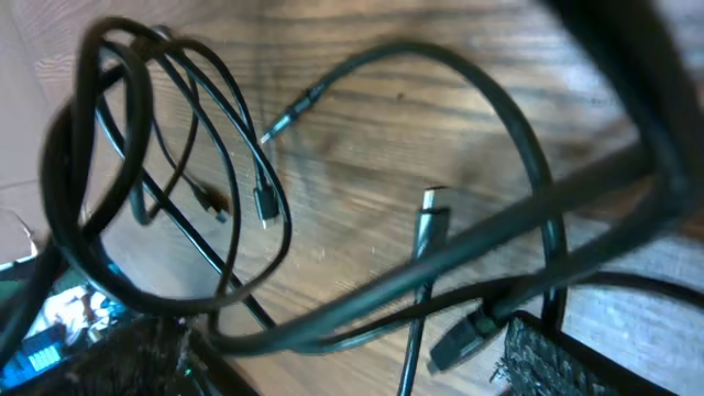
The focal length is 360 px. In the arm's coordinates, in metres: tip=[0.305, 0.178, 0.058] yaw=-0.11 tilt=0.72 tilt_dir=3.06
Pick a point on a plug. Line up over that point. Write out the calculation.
Plug: at (265, 196)
Going straight down, the gripper lands at: (462, 229)
Error right in the picture: about -0.120 m
Error up in the picture: about -0.020 m (measured in the arm's xy plane; from this camera angle, the point appears above the landing spot)
Picture right, in the arm's axes = (cos(yaw), sin(yaw)) = (cos(-0.11), sin(-0.11)) = (0.994, -0.110)
Picture up, in the arm's axes = (-sin(yaw), cos(yaw)) = (0.110, 0.994)
Move = error right * picture right + error up * picture up = -0.120 * (0.994, -0.110) + (-0.020) * (0.110, 0.994) = (-0.121, -0.007) m
Goal = tip + move = (0.305, 0.178) + (-0.121, -0.007) = (0.184, 0.171) m
Length of the move = sqrt((-0.121)^2 + (-0.007)^2) = 0.121 m
Lined up to begin with (within 0.02 m)? 0.121 >= 0.02, so no
